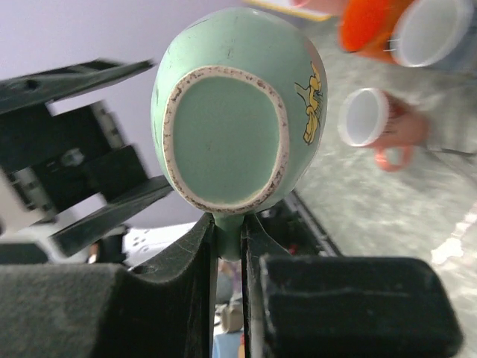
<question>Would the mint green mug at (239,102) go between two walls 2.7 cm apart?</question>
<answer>No.</answer>
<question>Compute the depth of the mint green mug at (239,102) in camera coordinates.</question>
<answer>9.0 cm, roughly.</answer>
